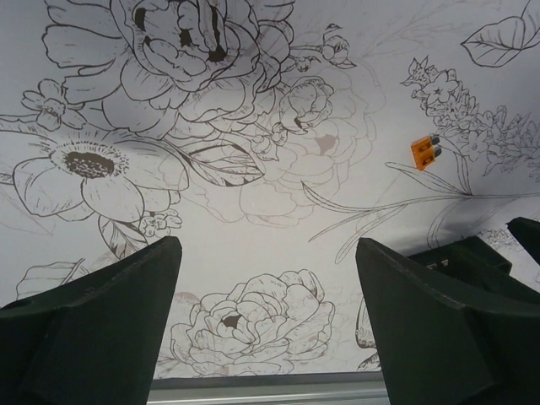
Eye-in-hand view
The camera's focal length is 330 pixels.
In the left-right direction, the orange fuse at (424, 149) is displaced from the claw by 10 cm to the right.
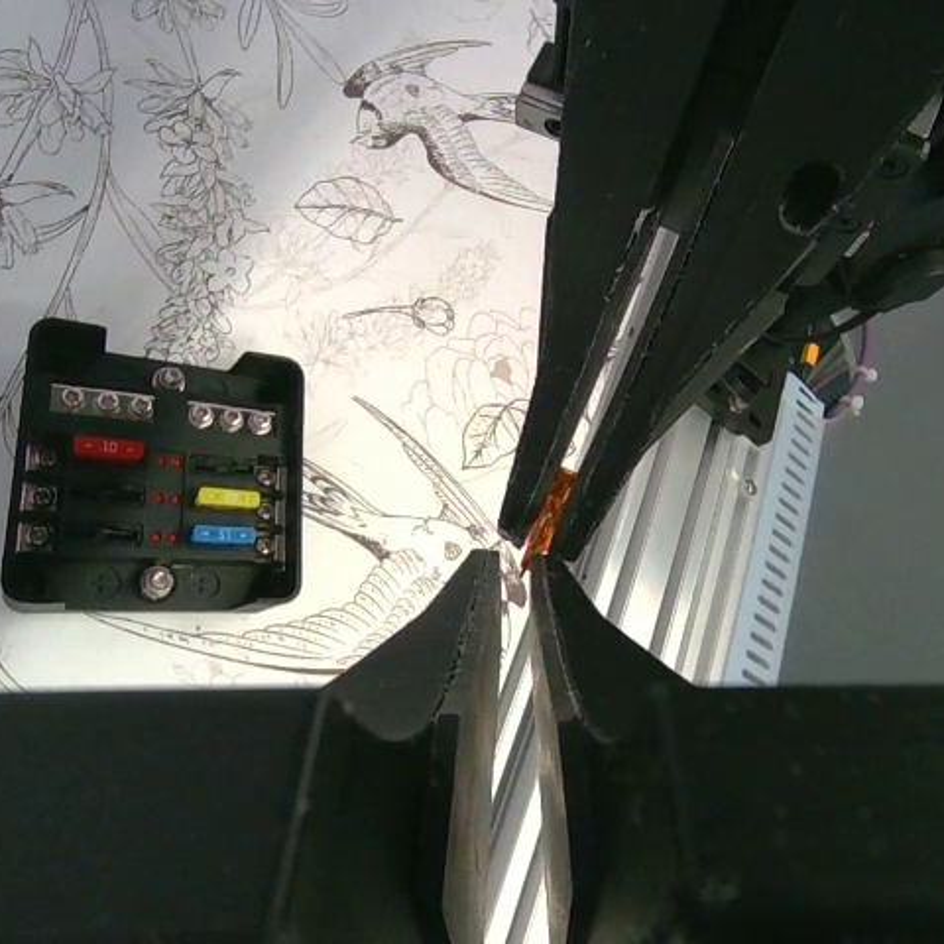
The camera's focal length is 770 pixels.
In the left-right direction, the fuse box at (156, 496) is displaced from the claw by 11 cm to the left.
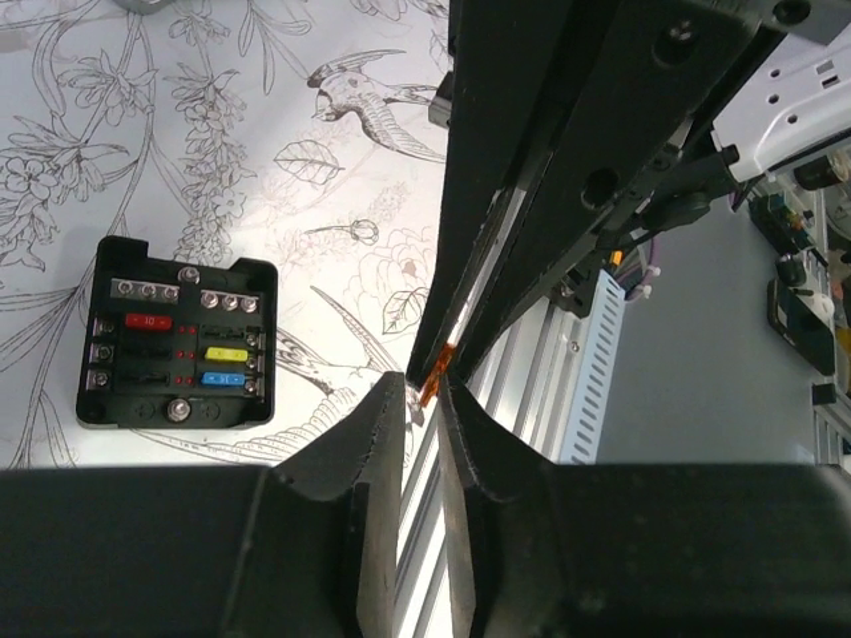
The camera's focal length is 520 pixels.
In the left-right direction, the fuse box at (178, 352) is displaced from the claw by 12 cm to the left.
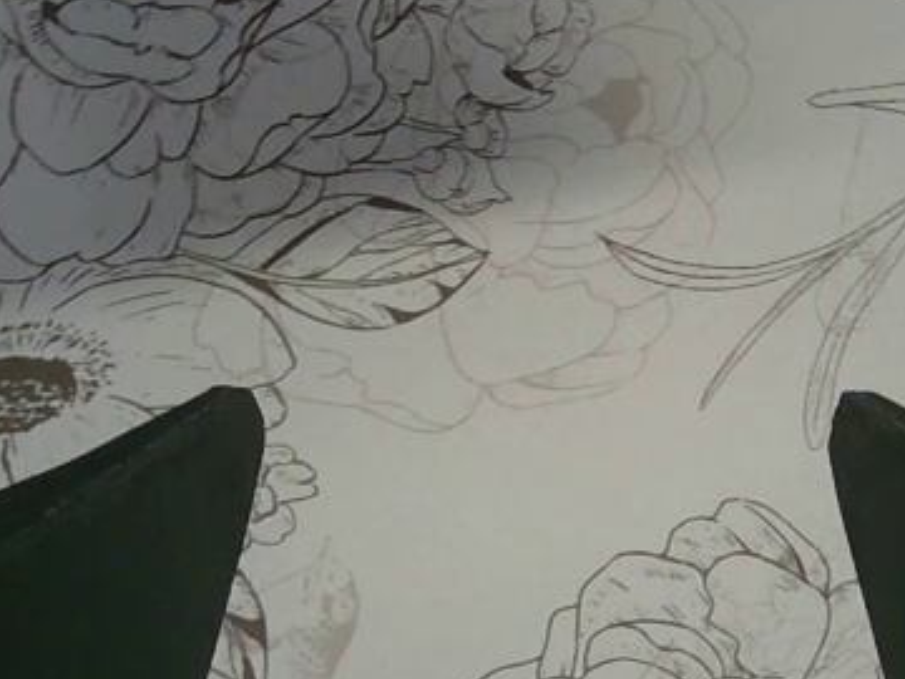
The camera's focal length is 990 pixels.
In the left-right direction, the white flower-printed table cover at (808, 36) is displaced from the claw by 6 cm to the right.
